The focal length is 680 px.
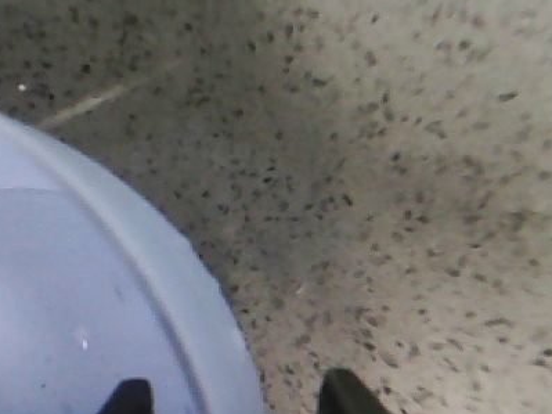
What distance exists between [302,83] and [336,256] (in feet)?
0.139

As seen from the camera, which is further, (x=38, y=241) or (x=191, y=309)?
(x=38, y=241)

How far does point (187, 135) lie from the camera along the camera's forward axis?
0.171 meters

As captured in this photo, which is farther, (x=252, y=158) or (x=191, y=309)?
(x=252, y=158)

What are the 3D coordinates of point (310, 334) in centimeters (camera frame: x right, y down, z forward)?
(0.8, 3.1, 16.4)

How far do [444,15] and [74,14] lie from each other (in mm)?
92

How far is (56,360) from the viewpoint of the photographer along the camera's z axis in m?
0.151

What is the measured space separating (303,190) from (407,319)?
3.9 cm

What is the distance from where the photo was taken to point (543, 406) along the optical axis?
0.492 feet

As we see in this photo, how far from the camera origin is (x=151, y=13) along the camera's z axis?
0.172 meters

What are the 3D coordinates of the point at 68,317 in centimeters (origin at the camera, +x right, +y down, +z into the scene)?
(-4.7, 2.5, 15.1)

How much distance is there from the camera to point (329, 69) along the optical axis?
6.42 inches

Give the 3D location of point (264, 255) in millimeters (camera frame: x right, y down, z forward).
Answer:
(-3, 12, 167)

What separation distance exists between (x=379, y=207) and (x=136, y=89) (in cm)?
6.8

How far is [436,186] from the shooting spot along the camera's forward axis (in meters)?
0.156

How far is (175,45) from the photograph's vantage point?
0.171 meters

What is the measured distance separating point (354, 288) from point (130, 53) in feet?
0.267

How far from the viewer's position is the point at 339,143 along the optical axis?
0.532ft

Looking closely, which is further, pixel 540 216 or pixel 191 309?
pixel 540 216

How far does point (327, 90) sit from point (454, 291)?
0.181ft

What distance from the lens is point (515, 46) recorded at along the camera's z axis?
15.2cm
